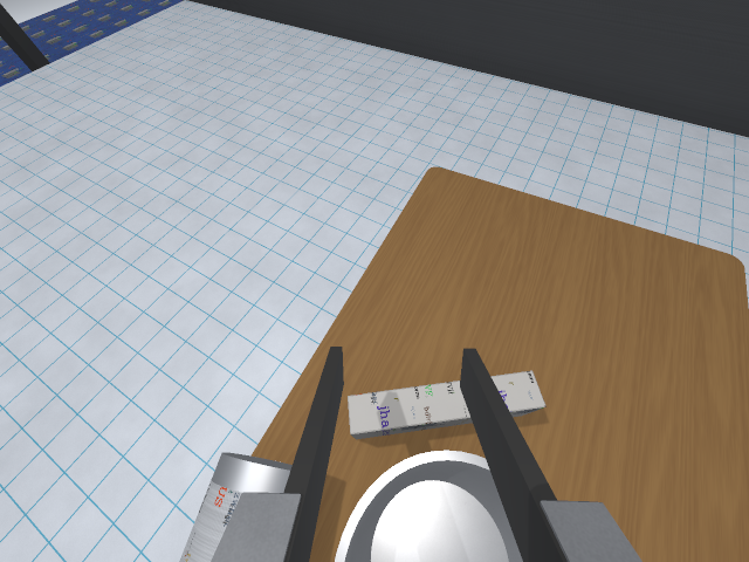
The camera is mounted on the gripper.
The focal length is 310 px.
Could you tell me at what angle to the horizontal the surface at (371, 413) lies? 0 degrees.
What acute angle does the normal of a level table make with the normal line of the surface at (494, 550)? 0 degrees.
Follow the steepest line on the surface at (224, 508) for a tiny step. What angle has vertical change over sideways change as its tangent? 15 degrees.
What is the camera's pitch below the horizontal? 59 degrees.
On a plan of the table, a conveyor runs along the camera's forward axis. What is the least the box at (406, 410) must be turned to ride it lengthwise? 86 degrees.
